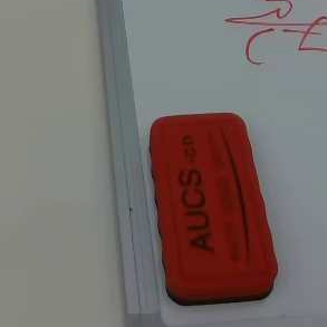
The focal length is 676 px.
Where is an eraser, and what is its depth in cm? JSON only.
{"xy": [210, 210], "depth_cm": 37.1}
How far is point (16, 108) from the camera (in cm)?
43.7
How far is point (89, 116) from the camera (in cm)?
43.5
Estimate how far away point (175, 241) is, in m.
0.36
